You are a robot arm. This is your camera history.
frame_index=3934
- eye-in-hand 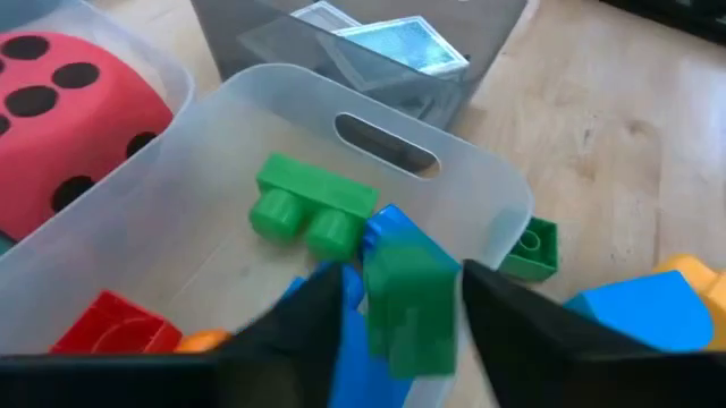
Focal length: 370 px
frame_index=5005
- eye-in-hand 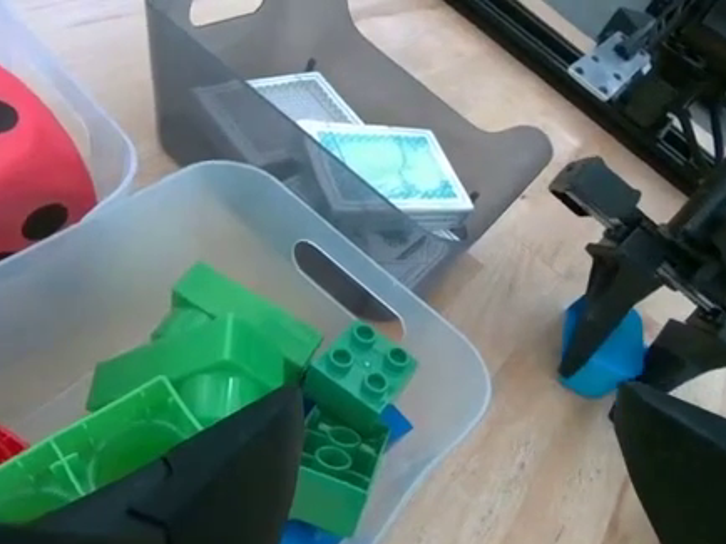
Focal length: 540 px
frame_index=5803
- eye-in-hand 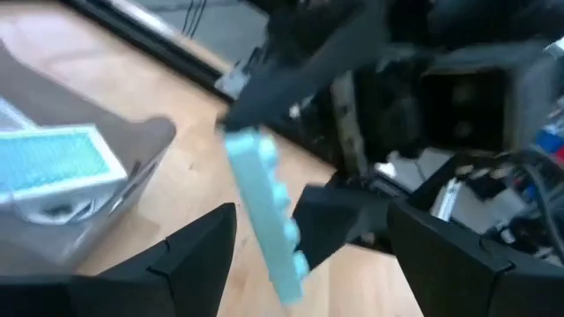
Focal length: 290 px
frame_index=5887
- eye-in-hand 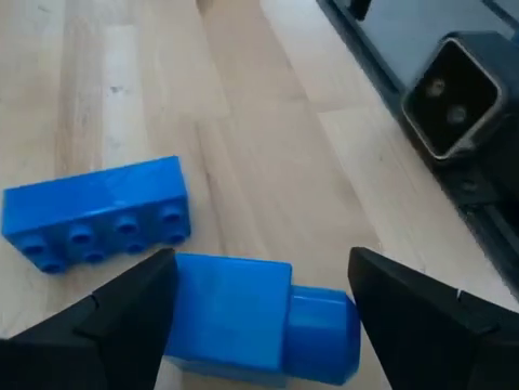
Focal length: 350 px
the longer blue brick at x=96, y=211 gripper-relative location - left: 0.05 m, up: 0.01 m, forward: 0.01 m
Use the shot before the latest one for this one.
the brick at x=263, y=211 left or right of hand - left
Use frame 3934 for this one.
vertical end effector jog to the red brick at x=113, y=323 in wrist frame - down: 0.04 m
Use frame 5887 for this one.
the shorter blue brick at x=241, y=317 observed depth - 0.10 m
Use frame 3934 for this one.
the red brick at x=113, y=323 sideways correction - left: 0.11 m
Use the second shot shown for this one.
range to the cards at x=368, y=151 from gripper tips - 0.23 m
